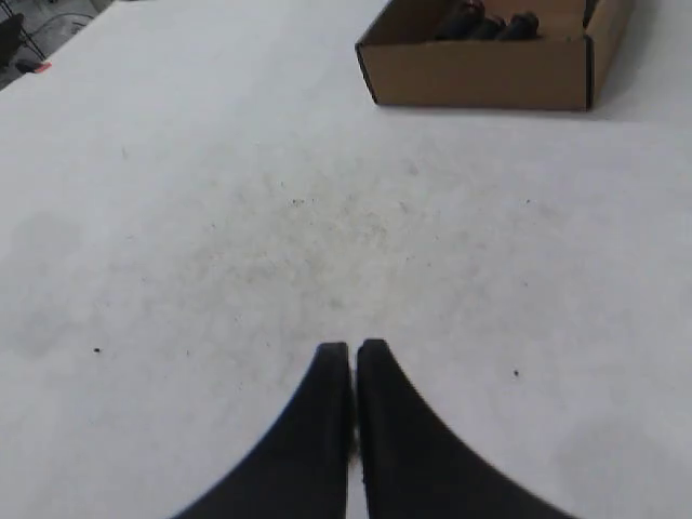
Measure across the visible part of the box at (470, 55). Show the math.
Real size ~ 15.7 cm
Edges: (357, 55), (613, 55)
Size in the image = 613 - 357 = 256 px
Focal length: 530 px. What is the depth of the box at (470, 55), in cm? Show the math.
Depth = focal length * real size / size in the image = 530 * 15.7 / 256 = 32.5 cm
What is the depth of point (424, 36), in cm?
41.0
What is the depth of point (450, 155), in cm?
32.2
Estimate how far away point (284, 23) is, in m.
0.522
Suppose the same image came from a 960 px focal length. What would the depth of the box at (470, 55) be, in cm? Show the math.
Depth = focal length * real size / size in the image = 960 * 15.7 / 256 = 58.9 cm
